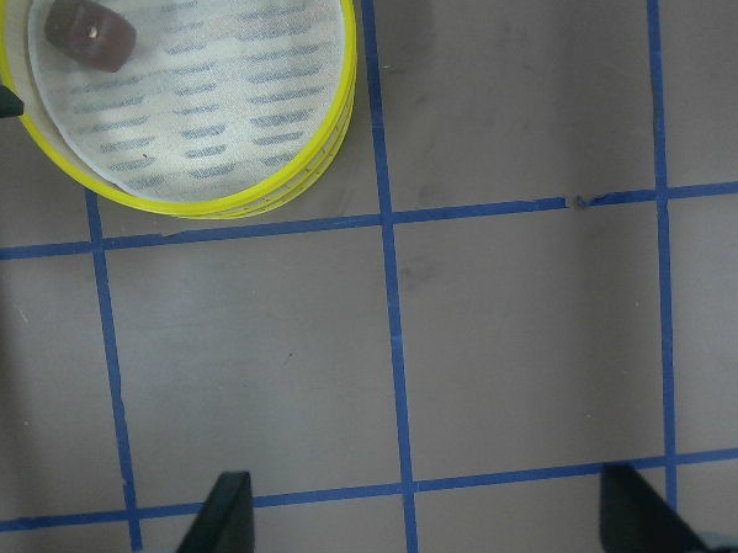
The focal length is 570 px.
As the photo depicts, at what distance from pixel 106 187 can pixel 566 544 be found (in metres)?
0.481

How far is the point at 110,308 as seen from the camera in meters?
0.488

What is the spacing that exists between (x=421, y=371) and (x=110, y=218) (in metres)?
0.293

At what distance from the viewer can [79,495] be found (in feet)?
1.663

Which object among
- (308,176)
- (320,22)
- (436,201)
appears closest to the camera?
(320,22)

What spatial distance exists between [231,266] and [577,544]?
1.303ft

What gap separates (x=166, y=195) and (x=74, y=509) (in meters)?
0.310

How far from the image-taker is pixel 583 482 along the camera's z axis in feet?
1.666

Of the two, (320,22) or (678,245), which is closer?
(320,22)

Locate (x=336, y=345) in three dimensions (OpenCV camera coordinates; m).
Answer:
(-0.028, 0.059, 0.493)

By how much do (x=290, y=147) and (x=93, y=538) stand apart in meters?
0.393

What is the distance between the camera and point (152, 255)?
483mm

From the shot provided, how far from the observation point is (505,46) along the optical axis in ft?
1.522

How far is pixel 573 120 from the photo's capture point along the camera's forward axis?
470 millimetres

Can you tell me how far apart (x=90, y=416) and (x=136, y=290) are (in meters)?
0.119

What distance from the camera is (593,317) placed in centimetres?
49.1

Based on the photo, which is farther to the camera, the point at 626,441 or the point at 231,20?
the point at 626,441

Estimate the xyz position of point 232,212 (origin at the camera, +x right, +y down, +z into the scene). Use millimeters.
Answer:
(-95, -45, 399)

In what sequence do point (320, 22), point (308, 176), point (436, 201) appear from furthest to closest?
point (436, 201), point (308, 176), point (320, 22)

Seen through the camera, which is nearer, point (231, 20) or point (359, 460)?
point (231, 20)

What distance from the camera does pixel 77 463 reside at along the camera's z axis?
504 millimetres

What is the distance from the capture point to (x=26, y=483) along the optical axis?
505 mm

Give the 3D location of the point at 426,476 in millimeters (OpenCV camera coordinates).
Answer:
(51, 177, 506)
